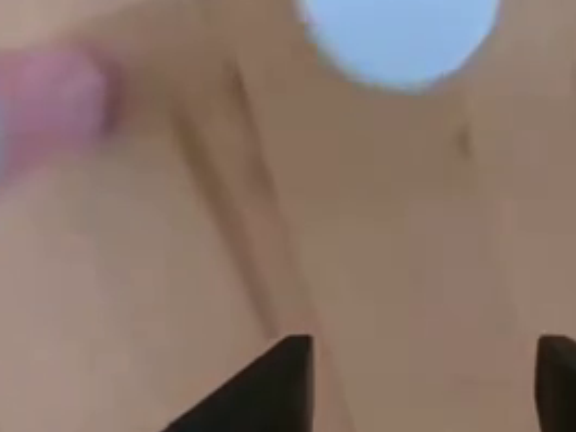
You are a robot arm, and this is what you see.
Estimate the distance from the camera to point (231, 189).
A) 355mm
B) 165mm
B)
Between point (142, 216) and point (416, 61), what's the distance?
A) 99mm
B) 69mm
A)
Is the separation between point (333, 339) and the camera under 300mm?
A) Yes
B) No
A)
So how far is point (207, 315) from point (231, 189)?
A) 68mm
B) 33mm
B)
